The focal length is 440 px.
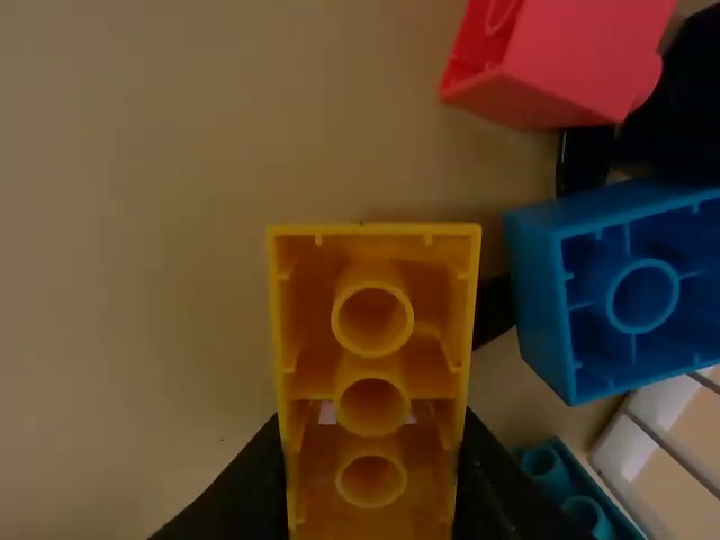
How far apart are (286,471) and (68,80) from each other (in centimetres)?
8.3

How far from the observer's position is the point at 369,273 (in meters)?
0.073

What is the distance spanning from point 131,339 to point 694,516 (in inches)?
6.47

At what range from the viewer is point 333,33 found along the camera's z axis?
8.5 cm

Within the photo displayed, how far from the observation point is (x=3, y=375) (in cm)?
9.5

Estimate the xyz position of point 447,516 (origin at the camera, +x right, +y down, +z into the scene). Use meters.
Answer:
(0.014, 0.045, 0.081)

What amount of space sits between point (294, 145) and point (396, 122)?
2.2 cm

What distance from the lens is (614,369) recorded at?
0.082 meters

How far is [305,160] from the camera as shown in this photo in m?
0.091

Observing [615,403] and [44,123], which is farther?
[615,403]

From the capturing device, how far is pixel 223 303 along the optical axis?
3.82 inches

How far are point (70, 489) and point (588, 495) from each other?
0.121 meters

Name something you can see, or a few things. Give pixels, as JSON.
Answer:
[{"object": "yellow block", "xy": [374, 377]}]

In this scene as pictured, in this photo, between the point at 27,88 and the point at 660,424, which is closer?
the point at 27,88

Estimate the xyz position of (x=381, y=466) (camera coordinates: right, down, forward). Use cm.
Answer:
(0.2, 3.7, 8.4)

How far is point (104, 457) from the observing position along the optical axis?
0.339 feet

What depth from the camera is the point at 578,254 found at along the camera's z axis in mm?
83
